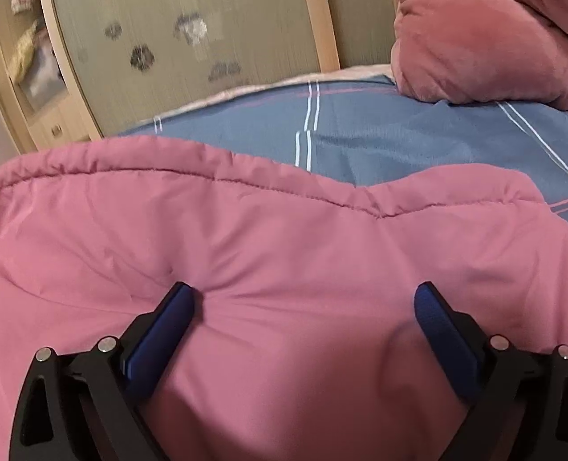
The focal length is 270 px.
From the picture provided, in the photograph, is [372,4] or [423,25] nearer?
[423,25]

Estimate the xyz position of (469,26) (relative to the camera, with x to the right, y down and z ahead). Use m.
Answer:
(0.226, -0.251, 0.209)

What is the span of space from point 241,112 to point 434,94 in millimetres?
291

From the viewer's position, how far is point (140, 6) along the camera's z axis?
45.8 centimetres

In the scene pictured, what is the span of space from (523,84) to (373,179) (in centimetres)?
27.9

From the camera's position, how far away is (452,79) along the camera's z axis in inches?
10.64

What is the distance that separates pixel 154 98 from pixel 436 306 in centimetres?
81.4

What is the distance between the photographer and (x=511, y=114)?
0.250 m

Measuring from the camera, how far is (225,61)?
586 millimetres

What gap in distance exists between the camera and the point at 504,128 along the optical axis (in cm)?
24.0

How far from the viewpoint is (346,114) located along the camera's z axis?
33.3 cm

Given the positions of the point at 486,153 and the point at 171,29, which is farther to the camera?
the point at 171,29

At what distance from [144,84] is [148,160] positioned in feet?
2.244

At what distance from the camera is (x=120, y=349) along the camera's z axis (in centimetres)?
7.1

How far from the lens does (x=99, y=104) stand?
0.653 meters

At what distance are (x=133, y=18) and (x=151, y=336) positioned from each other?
0.796m

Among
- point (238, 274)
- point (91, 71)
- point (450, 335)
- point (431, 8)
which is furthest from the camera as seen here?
point (91, 71)

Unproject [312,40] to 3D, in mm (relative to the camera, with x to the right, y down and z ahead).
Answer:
(59, -451, 537)

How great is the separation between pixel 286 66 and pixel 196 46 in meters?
0.242

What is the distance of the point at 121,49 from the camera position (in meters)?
0.539

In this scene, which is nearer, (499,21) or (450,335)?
(450,335)

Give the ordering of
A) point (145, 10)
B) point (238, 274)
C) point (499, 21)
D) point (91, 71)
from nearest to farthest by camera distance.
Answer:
point (238, 274) < point (499, 21) < point (145, 10) < point (91, 71)

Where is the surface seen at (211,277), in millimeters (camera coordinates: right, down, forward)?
(-34, 22, 123)
